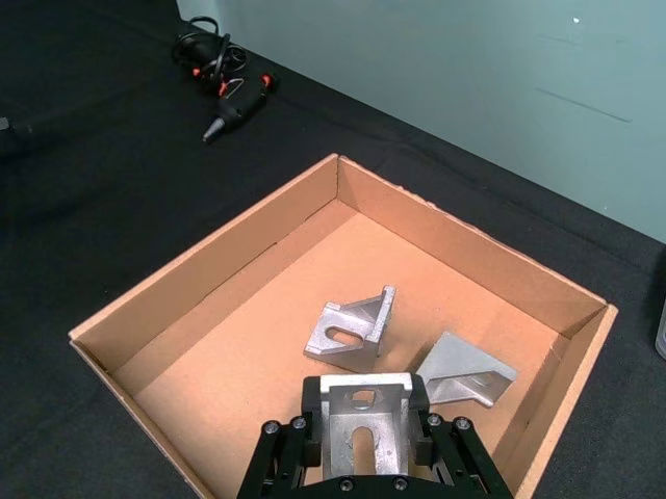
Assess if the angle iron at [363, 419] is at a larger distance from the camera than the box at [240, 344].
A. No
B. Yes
A.
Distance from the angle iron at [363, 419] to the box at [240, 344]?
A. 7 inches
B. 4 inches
B.
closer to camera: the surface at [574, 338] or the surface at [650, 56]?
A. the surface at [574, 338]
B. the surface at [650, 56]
A.
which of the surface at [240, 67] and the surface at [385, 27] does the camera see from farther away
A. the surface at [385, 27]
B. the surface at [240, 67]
A.
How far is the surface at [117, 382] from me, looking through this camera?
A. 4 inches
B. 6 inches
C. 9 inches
C.
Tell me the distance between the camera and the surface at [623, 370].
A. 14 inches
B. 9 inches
B.
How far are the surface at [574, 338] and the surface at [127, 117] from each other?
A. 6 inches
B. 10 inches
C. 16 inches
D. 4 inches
C.
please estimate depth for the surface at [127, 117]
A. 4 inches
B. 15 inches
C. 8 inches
B.
